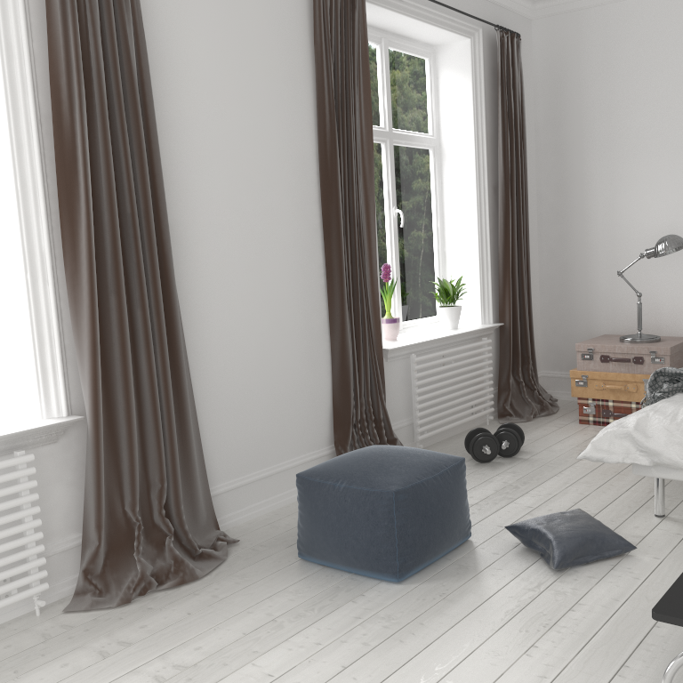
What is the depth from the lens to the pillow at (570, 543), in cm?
320.7
